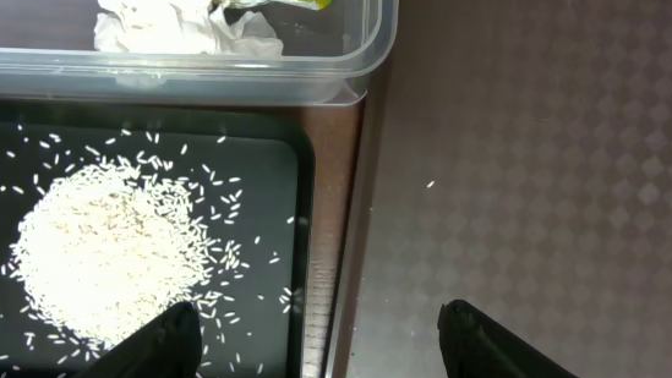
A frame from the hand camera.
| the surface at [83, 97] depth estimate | 23.3 cm. |
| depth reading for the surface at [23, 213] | 24.3 cm. |
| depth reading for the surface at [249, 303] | 25.4 cm. |
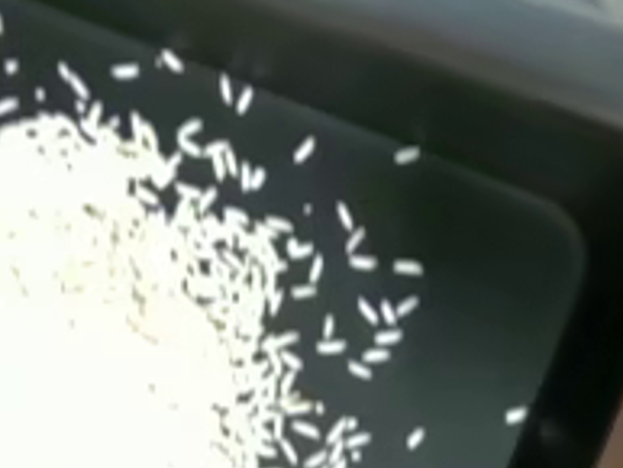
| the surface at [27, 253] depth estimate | 25.9 cm. |
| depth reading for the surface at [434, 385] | 25.1 cm. |
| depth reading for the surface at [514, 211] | 25.3 cm. |
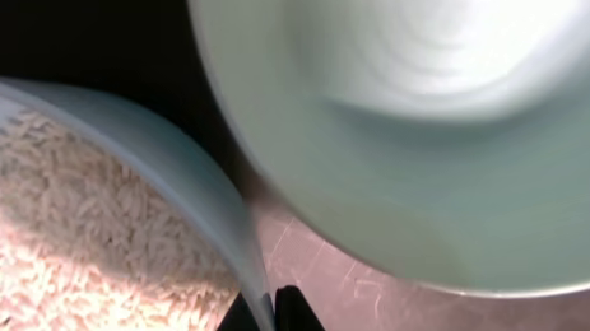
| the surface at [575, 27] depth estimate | 11.4 cm. |
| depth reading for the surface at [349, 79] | 11.3 cm. |
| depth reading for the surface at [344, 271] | 13.3 cm. |
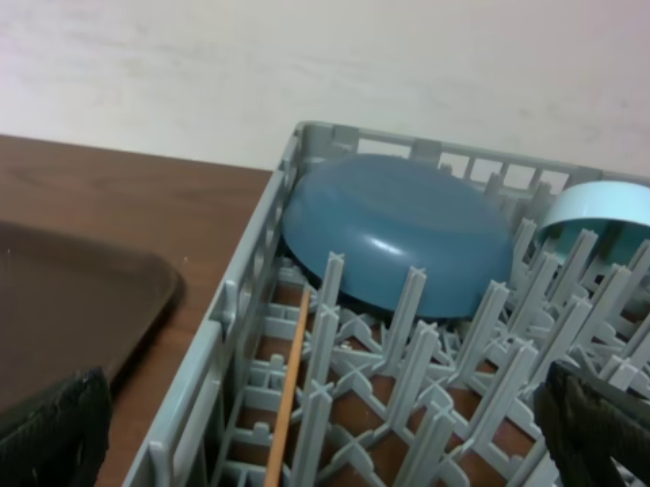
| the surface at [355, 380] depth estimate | 29.8 cm. |
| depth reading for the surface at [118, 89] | 55.2 cm. |
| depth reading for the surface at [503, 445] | 28.3 cm. |
